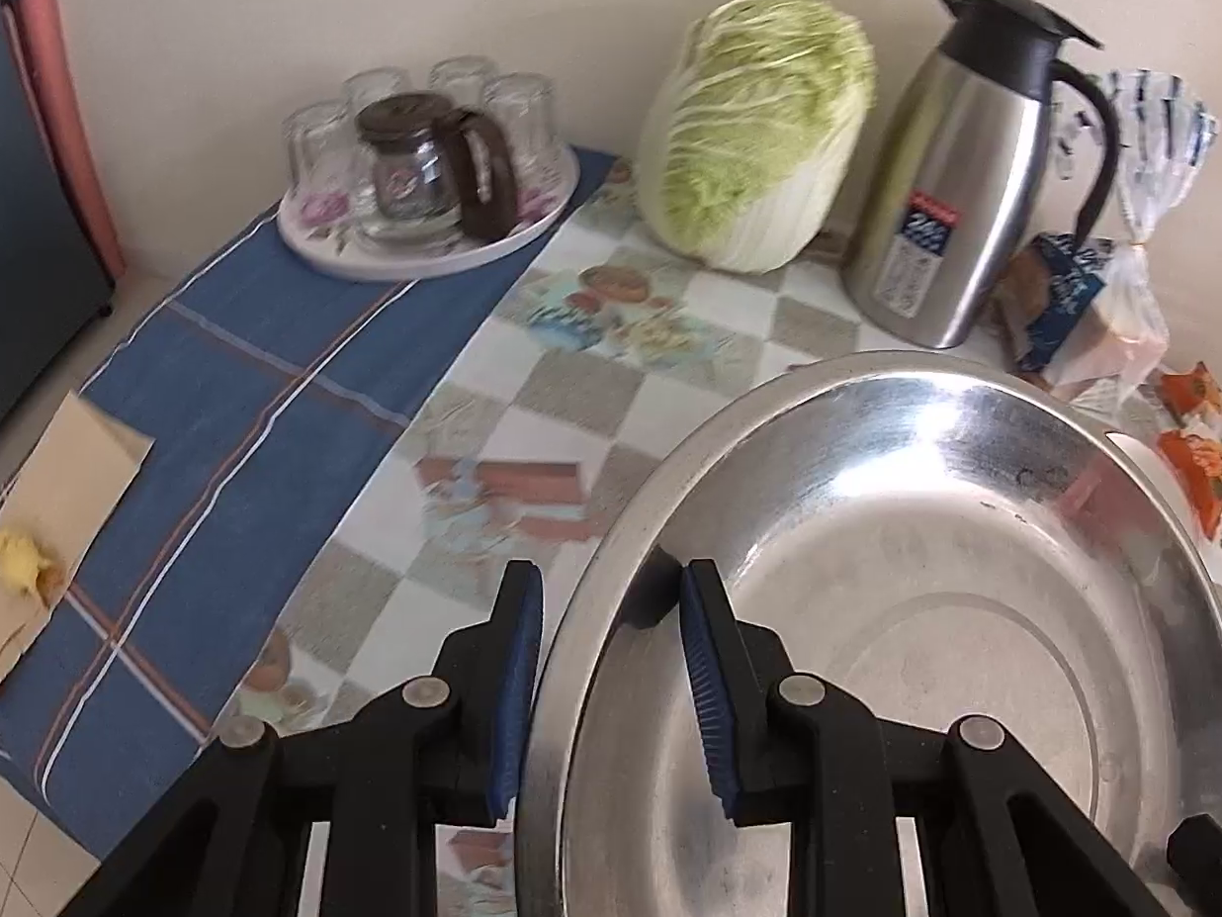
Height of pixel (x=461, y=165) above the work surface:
3 inches
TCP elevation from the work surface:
6 inches
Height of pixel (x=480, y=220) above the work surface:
1 inch
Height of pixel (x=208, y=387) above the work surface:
0 inches
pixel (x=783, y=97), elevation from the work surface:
6 inches
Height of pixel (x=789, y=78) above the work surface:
7 inches
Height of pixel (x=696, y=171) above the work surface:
4 inches
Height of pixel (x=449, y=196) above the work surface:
2 inches
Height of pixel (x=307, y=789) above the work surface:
8 inches
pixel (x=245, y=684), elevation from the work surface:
0 inches
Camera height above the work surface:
11 inches
